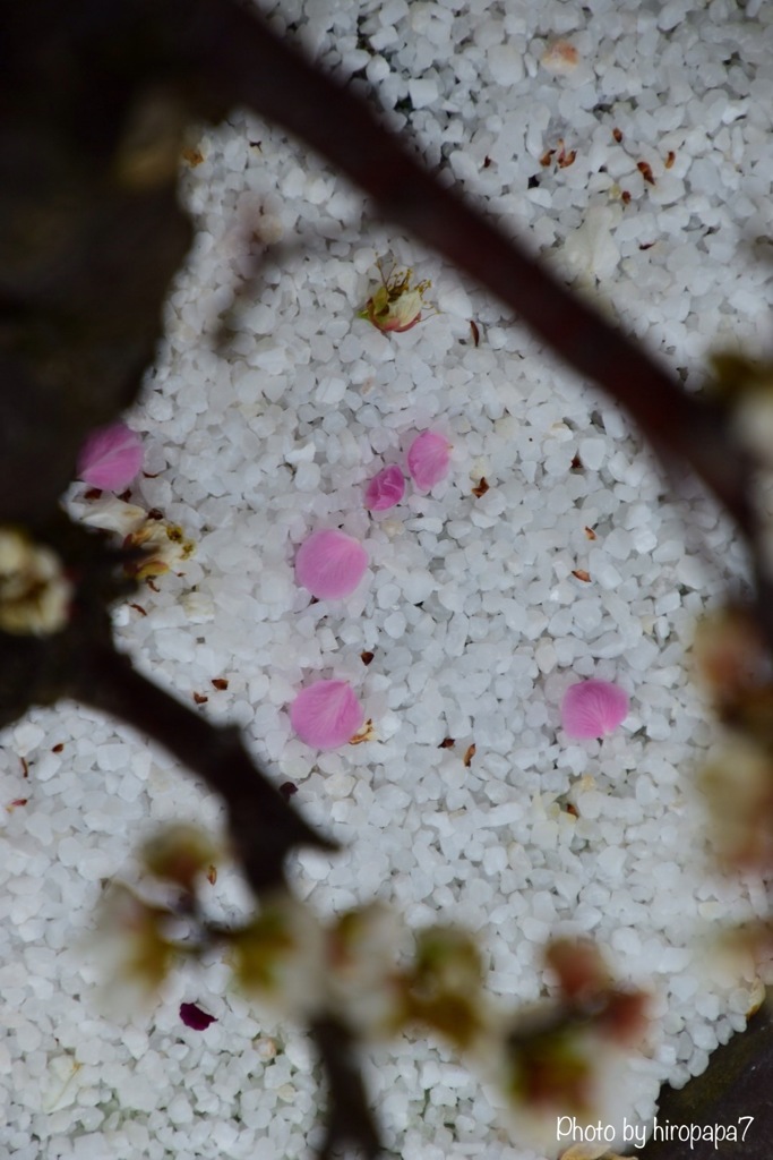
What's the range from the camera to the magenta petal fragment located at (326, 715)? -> The camera is 28.1 centimetres from the magenta petal fragment located at (326, 715).
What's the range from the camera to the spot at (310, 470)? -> The camera is 28.4 centimetres from the spot at (310, 470).
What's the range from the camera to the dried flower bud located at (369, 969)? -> The camera is 14.7 centimetres from the dried flower bud located at (369, 969).
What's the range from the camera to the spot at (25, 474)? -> The camera is 18.6 centimetres from the spot at (25, 474).
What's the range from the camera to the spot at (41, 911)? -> The camera is 28.7 centimetres from the spot at (41, 911).
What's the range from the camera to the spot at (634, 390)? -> The camera is 12.8 centimetres from the spot at (634, 390).
